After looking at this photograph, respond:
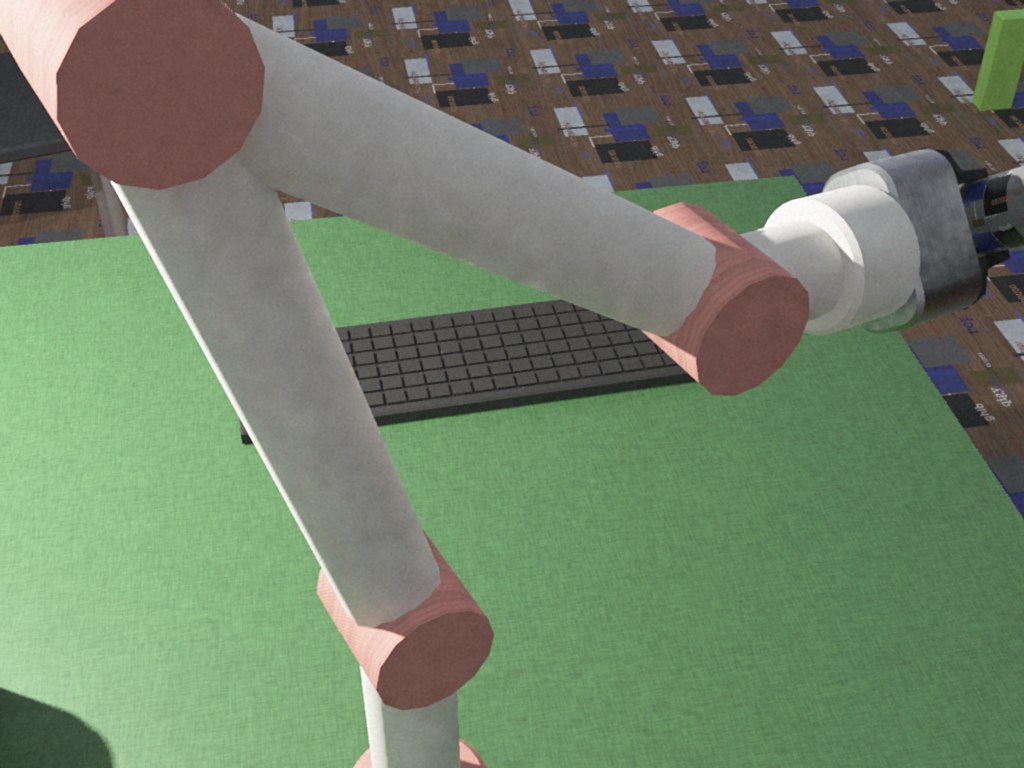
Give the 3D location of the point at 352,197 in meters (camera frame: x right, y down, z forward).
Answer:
(-0.059, -0.069, 0.472)

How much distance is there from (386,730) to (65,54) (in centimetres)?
43.5

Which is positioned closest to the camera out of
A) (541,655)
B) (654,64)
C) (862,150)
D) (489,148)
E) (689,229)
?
(489,148)

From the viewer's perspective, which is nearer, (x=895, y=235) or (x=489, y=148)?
(x=489, y=148)

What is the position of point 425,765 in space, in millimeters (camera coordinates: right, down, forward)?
(-49, 214, 717)

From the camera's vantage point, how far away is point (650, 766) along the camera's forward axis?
825 millimetres

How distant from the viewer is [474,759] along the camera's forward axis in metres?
0.788

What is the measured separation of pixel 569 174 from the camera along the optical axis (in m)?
0.544

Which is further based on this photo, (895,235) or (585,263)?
(895,235)

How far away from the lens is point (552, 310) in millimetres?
1179

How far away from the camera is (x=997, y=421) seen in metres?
2.418

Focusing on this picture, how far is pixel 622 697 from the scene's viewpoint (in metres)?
0.866

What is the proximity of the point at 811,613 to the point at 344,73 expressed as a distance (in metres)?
0.607

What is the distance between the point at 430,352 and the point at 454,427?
0.282 feet

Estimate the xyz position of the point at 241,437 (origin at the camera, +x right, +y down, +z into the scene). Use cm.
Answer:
(-22.4, 4.4, 105.6)

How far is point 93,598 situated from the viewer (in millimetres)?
934

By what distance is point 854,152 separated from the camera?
320.8cm

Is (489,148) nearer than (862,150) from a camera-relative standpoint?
Yes

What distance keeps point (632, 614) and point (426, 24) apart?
314.9 cm

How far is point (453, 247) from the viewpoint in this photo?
51.1 centimetres

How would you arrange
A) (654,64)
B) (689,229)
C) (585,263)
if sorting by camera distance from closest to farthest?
(585,263) < (689,229) < (654,64)

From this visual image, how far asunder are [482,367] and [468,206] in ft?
2.042
